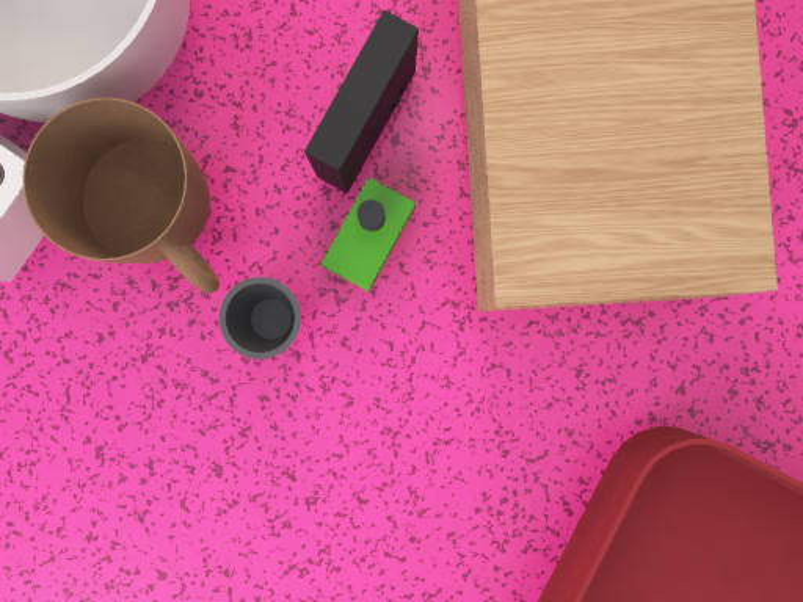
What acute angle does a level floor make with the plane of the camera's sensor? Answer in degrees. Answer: 2
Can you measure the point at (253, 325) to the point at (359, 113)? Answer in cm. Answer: 15.1
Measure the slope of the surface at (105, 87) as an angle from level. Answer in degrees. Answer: 88
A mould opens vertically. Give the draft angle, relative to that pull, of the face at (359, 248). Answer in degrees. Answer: 90
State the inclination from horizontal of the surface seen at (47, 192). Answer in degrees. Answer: 87
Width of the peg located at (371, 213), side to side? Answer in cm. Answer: 1.7
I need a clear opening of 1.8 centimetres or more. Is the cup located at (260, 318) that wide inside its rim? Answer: Yes
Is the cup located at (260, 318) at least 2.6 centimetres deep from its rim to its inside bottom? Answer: Yes
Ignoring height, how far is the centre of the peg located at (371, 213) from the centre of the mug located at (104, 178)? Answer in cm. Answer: 14.5
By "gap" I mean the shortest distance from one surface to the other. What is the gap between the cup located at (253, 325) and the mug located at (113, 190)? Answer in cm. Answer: 0.8
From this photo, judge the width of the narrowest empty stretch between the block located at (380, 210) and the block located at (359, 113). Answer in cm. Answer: 0.9
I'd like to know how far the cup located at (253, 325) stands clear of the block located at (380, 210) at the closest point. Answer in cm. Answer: 2.6
